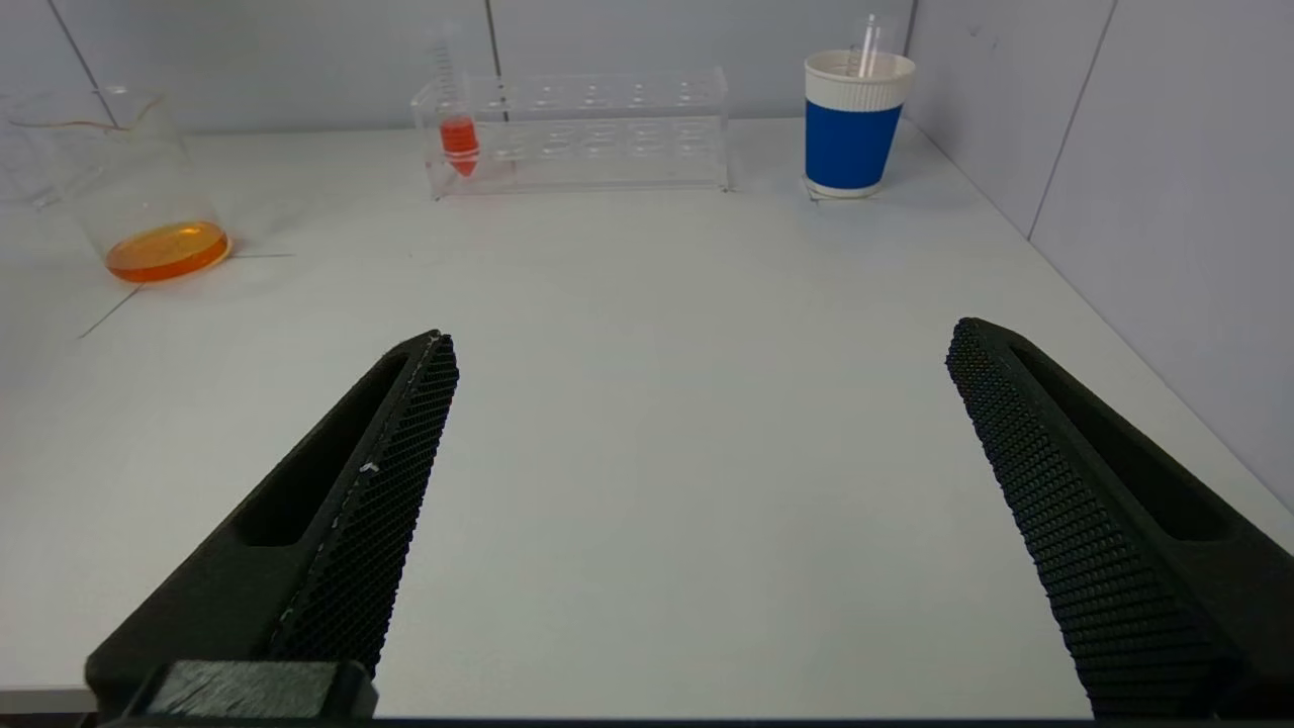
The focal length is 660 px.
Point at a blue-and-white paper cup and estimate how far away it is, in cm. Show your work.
Pixel: (851, 104)
Opposite edges: (859, 77), (859, 196)
Apparent size = 196 − 77 = 119 px
Physical size ≈ 8.7 cm
Depth = focal length × physical size ÷ apparent size = 660 × 8.7 ÷ 119 = 48.3 cm
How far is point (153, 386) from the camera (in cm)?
34.5
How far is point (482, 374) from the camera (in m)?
0.35
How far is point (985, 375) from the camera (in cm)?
10.7
